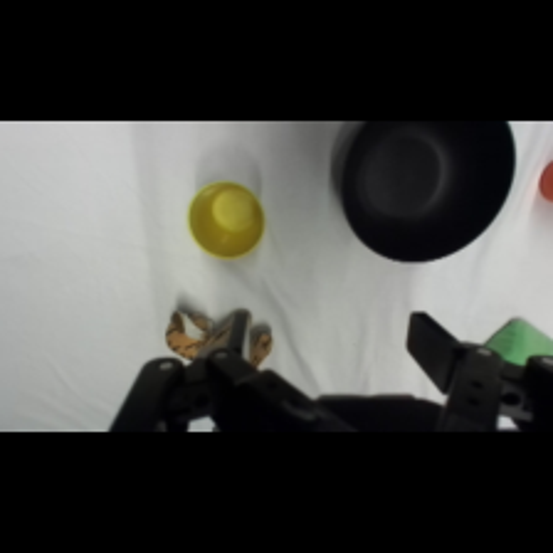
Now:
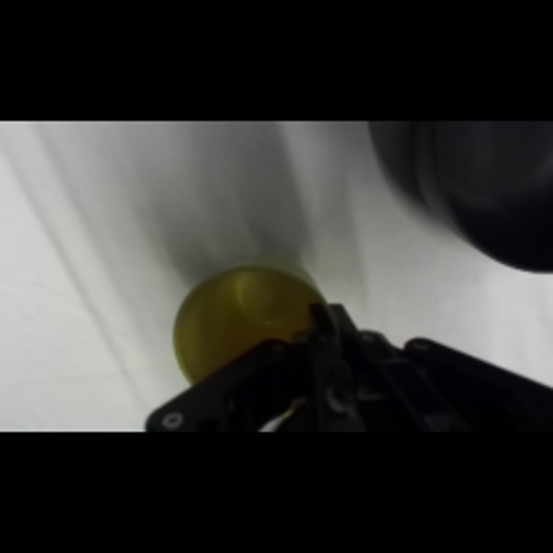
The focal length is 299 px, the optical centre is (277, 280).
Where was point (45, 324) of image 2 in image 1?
[124, 205]
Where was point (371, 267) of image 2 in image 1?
[312, 234]
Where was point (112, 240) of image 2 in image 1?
[177, 171]
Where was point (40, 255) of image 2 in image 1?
[136, 166]
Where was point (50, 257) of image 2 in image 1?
[141, 169]
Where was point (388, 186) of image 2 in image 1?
[333, 191]
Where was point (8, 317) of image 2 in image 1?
[106, 194]
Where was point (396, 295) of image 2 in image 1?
[322, 254]
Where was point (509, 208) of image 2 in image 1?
[395, 225]
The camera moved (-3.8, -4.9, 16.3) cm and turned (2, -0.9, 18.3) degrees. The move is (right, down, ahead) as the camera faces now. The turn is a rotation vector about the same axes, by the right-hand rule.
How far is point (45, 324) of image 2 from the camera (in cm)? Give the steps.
Match in image 1: (124, 205)
Lens distortion: small
Without the rotation = (124, 205) rotated by (-2, 0.9, -18.3) degrees = (117, 267)
Disparity in x = 117 - 45 = 72 px
Pixels from centre = 117 - 277 = -160 px
Depth = (focal length × move right - pixels from centre × move ahead) / disparity = (299 × (-3.8) - (-160) × 16.3) / 72 = (-1136.2 - (-2608)) / 72 = 1471.8 / 72 = 20.4 cm
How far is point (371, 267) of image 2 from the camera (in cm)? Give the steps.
Match in image 1: (312, 234)
Lens distortion: small
Without the rotation = (312, 234) rotated by (-2, 0.9, -18.3) degrees = (302, 235)
Disparity in x = 302 - 371 = -69 px
Pixels from centre = 302 - 277 = 25 px
Depth = (focal length × move right - pixels from centre × move ahead) / disparity = (299 × (-3.8) - 25 × 16.3) / (-69) = (-1136.2 - 407.5) / (-69) = -1543.7 / (-69) = 22.4 cm
